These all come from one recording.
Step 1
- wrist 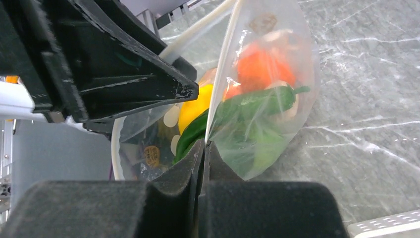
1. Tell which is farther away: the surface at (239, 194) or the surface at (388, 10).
surface at (388, 10)
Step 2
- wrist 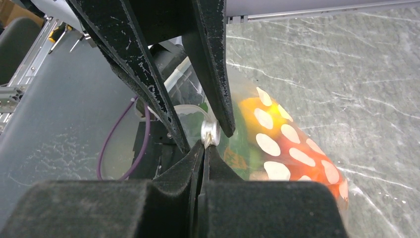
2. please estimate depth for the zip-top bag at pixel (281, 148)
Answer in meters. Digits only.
0.207
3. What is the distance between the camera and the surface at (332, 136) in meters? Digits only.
0.370
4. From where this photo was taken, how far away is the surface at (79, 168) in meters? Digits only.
0.438
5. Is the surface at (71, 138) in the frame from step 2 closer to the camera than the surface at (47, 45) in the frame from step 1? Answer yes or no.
No.
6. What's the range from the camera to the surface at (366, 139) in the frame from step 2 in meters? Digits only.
0.356
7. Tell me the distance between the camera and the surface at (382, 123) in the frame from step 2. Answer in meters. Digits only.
0.363
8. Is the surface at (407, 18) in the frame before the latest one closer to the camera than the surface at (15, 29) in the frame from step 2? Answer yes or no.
Yes.
